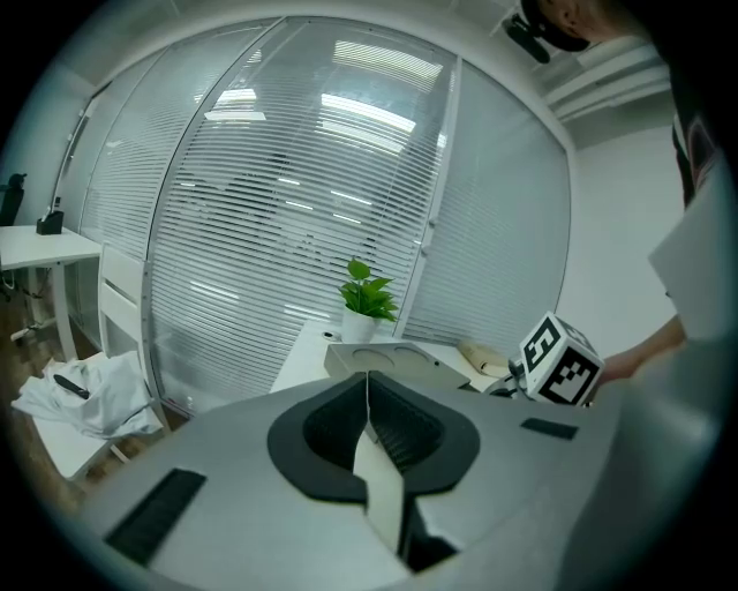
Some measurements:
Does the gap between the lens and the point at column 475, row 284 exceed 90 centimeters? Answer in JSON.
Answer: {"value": false}
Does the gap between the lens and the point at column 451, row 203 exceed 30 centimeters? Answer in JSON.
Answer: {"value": true}
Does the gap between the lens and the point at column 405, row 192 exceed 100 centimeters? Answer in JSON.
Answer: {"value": false}
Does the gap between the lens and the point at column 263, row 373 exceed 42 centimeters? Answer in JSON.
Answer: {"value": true}
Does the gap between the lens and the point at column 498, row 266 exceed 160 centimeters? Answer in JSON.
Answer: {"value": false}
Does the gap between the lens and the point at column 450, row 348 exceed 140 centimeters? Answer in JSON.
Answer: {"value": false}
